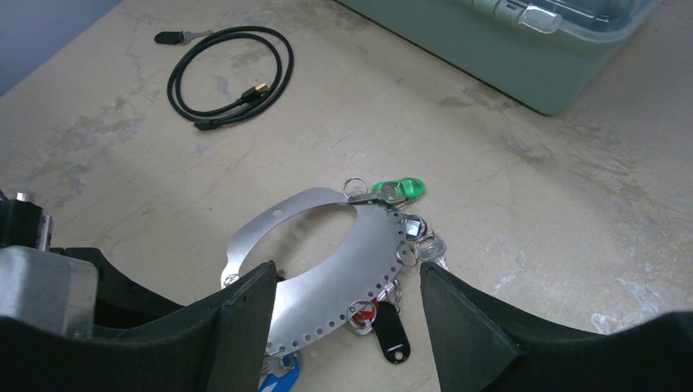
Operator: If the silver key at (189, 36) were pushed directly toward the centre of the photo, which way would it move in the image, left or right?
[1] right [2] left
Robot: [1]
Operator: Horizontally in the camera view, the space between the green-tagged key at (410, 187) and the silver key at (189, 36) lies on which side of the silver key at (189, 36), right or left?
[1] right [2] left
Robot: [1]
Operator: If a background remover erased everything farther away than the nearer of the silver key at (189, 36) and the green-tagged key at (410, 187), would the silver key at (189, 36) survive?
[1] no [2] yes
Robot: [1]
